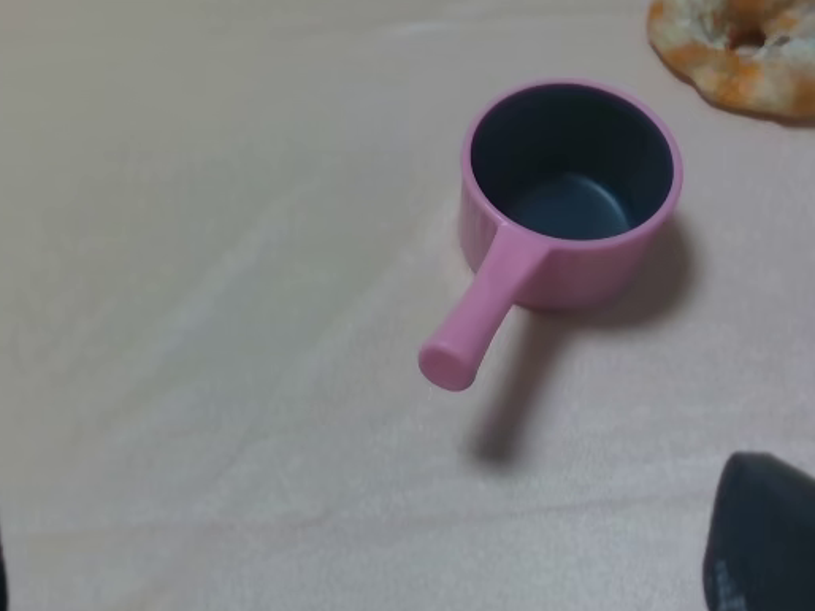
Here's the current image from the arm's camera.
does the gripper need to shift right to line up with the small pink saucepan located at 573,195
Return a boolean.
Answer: true
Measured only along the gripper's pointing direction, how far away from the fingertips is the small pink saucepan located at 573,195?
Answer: about 0.323m
